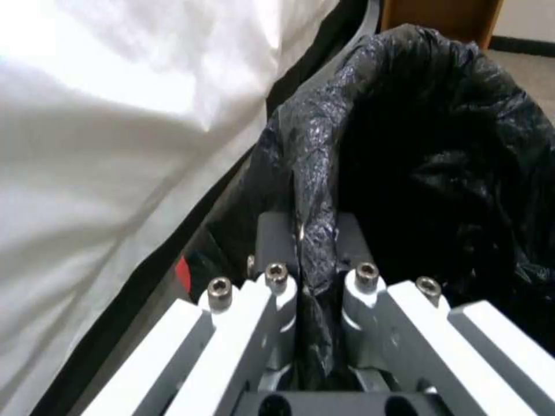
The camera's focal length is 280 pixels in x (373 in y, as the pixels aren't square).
**Question:** depth from camera for the spot at (74, 135)
A: 0.413 metres
B: 0.174 metres
C: 0.636 metres
D: 0.268 metres
**Answer:** B

**Question:** depth from camera for the spot at (106, 295)
A: 0.146 metres
B: 0.243 metres
C: 0.088 metres
**Answer:** B

**Question:** depth from camera for the spot at (389, 322)
A: 0.166 metres
B: 0.077 metres
C: 0.036 metres
D: 0.356 metres
**Answer:** B

**Question:** depth from camera for the spot at (132, 45)
A: 0.416 metres
B: 0.044 metres
C: 0.093 metres
D: 0.197 metres
**Answer:** D

